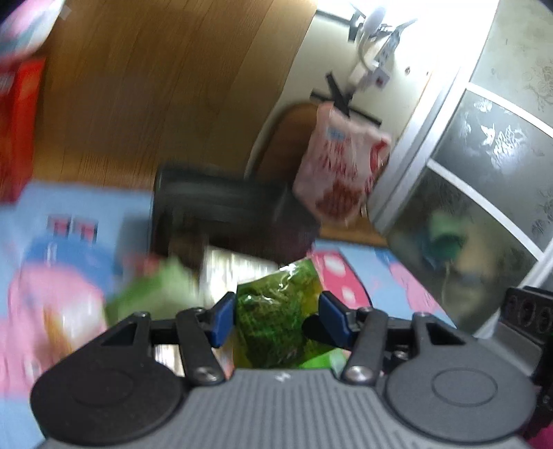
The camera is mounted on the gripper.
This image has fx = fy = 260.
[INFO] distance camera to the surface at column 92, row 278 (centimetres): 21
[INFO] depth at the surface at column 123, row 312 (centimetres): 17
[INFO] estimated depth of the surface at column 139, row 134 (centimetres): 35
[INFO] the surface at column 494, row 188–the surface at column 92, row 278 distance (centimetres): 77
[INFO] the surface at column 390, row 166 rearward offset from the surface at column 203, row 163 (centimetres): 22
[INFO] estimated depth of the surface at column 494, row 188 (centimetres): 46
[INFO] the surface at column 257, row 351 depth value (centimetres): 13
